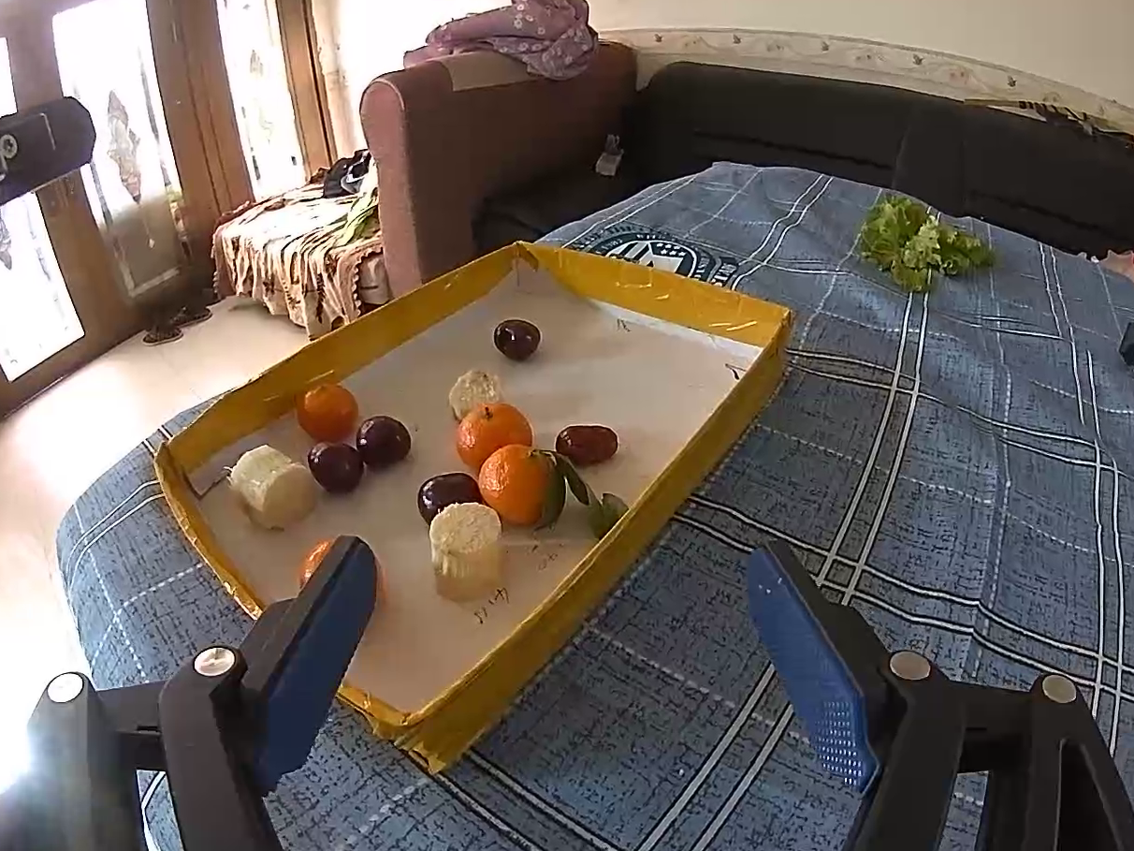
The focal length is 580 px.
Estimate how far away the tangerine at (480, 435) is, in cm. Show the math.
Real size ≈ 3.7 cm
Edge pixels: (456, 447), (524, 416)
Apparent size = √((524 − 456)² + (447 − 416)²) = 75 px
Distance from the camera = focal length × real size / apparent size = 580 × 3.7 / 75 = 28.6 cm
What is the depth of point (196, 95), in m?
2.272
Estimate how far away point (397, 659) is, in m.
0.200
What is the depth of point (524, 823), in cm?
14.7
